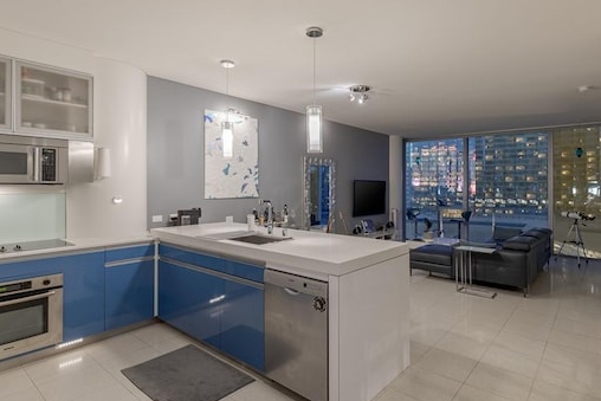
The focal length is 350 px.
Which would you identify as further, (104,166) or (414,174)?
(414,174)

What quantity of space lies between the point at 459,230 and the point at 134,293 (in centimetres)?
688

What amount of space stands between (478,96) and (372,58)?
85.0 inches

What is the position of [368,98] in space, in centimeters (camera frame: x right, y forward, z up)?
(96, 478, 142)

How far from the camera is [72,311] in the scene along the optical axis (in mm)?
3101

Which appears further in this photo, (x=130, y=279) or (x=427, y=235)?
(x=427, y=235)

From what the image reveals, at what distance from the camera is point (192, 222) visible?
4.15 meters

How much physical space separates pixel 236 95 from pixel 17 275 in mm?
2975

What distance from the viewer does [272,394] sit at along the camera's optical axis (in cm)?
249

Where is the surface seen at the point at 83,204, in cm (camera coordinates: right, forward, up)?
(-205, 347, -3)

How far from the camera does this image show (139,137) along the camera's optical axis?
149 inches

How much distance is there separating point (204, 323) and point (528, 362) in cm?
269

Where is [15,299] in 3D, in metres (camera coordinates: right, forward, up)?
(-2.15, 2.83, -0.75)

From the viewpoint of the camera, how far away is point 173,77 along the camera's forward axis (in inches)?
157

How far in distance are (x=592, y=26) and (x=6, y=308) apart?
490 centimetres

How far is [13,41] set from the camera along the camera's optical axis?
9.52 ft

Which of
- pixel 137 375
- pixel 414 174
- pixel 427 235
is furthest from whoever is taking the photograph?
pixel 414 174

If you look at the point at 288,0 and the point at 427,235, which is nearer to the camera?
the point at 288,0

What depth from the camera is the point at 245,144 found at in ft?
15.8

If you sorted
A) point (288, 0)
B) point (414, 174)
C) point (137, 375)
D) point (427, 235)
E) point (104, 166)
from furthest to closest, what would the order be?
point (414, 174)
point (427, 235)
point (104, 166)
point (137, 375)
point (288, 0)

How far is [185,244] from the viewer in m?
3.32

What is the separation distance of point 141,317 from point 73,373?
77cm

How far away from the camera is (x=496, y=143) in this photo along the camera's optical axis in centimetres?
759
